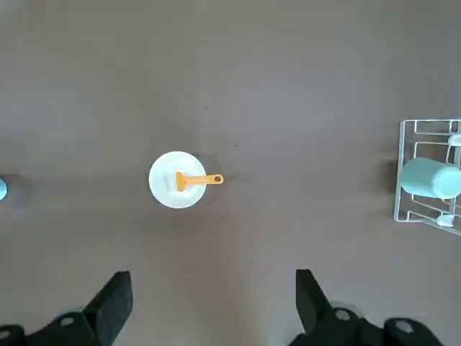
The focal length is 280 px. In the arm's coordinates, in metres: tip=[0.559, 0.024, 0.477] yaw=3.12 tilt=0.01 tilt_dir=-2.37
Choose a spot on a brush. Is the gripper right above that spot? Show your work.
Brush: pixel (198, 180)
Where the gripper would land: (227, 175)
Gap right in the picture ≈ -0.060 m
Gap up in the picture ≈ -0.006 m
Picture right, in the arm's axes = (cos(yaw), sin(yaw)) = (cos(3.12), sin(3.12)) = (-1.000, 0.022)
Picture up, in the arm's axes = (-sin(yaw), cos(yaw)) = (-0.022, -1.000)
Move = gap right × picture right + gap up × picture up = -0.060 × (-1.000, 0.022) + (-0.006) × (-0.022, -1.000) = (0.060, 0.005) m
Target = tip + move = (0.559, 0.024) + (0.060, 0.005) = (0.619, 0.029) m
Distance to move = √(0.060² + 0.005²) = 0.060 m
Lined up (within 0.02 m)? 0.060 ≥ 0.02, so no
